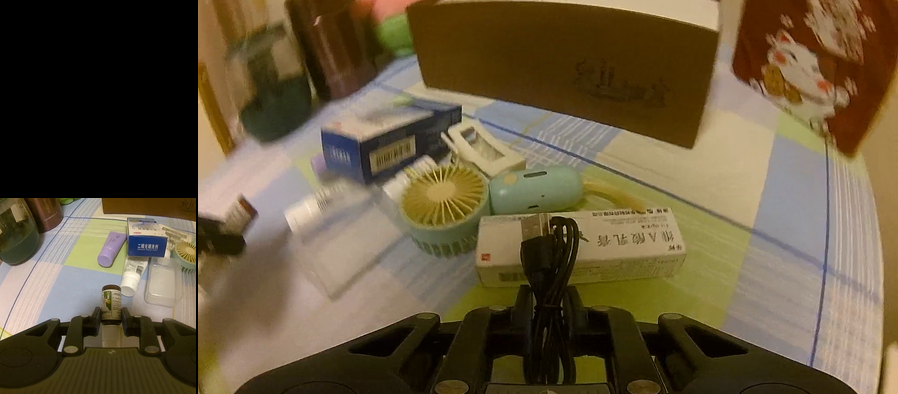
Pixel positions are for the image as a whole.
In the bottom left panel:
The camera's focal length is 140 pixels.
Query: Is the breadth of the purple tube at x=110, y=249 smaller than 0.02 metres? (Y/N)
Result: N.
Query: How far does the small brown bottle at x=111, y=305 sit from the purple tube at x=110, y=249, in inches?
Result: 5 inches.
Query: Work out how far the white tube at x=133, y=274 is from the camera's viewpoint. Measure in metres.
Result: 0.22 metres.
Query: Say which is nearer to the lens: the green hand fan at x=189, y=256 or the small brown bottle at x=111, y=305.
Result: The small brown bottle.
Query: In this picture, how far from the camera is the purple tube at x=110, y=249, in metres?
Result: 0.25 metres.
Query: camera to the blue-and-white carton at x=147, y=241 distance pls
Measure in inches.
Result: 8 inches.
